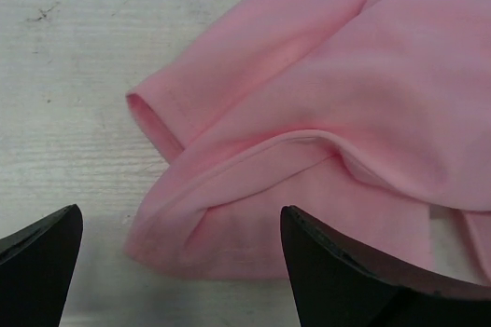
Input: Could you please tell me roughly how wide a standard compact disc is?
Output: A standard compact disc is about 12 centimetres in diameter.
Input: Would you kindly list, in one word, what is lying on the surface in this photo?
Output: Cloth
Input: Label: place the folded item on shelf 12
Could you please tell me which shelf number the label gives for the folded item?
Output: Shelf 12
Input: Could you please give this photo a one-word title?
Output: Fabric
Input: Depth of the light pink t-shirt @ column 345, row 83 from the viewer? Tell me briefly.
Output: The depth of the light pink t-shirt @ column 345, row 83 is 6.4 inches.
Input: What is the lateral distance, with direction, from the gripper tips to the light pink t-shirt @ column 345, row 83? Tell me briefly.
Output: Measured left/right from the fingertips, the light pink t-shirt @ column 345, row 83 sits 2.8 inches right.
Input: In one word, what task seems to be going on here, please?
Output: Folding
